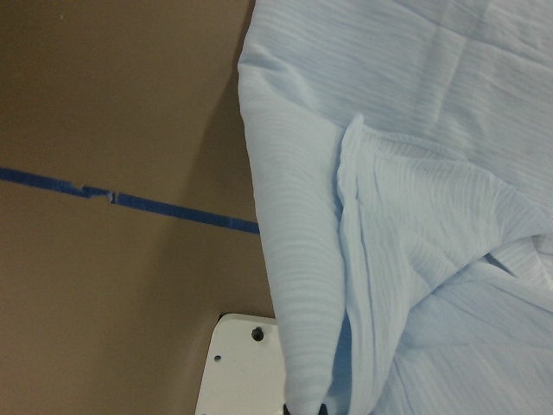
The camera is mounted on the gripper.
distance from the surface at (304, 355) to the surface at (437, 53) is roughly 296 millimetres
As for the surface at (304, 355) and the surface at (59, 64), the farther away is the surface at (59, 64).
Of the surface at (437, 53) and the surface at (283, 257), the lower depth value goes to the surface at (283, 257).
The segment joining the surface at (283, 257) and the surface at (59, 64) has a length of 242 millimetres.
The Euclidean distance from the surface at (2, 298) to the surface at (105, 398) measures 126 millimetres.
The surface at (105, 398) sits 365 millimetres from the camera.
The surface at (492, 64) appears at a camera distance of 368 millimetres.
